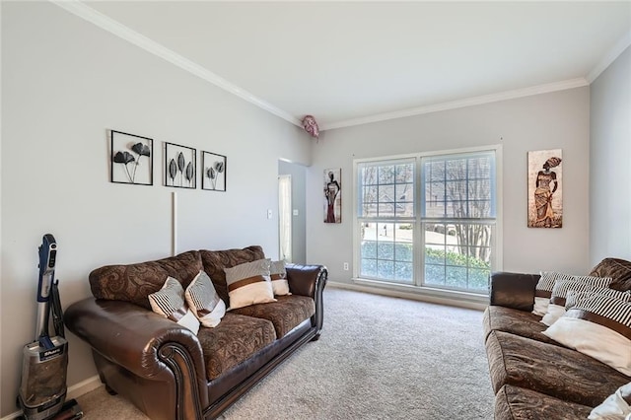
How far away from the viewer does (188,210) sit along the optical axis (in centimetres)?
262

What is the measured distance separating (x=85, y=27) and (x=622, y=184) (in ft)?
14.7

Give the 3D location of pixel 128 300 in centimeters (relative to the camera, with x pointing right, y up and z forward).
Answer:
(-123, -60, 177)

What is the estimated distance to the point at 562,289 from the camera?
2.00 metres

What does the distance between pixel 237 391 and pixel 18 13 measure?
269 centimetres

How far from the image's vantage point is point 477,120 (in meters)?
3.46

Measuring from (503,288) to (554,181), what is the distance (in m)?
1.70

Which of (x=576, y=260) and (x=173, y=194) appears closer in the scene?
(x=173, y=194)

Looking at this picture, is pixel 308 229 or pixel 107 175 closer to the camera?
pixel 107 175

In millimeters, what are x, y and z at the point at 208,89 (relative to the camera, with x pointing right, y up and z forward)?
(-1129, 1274, 2824)

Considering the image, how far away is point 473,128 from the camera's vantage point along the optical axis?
137 inches

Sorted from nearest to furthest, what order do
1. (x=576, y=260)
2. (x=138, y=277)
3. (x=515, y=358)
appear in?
(x=515, y=358)
(x=138, y=277)
(x=576, y=260)

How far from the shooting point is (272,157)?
3.75 metres

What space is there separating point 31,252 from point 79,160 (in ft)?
2.18

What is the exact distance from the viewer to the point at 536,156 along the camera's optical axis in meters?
3.15

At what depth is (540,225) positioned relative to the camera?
313 cm

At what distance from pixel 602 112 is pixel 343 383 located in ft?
11.6

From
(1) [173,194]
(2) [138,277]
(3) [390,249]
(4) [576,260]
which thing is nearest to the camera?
(2) [138,277]

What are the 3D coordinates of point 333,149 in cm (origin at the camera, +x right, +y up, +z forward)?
(30, 101, 445)

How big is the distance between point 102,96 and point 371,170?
131 inches

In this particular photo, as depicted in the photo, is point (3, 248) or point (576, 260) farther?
point (576, 260)

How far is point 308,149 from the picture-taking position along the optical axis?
4555 mm

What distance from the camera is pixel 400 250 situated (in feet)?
13.2
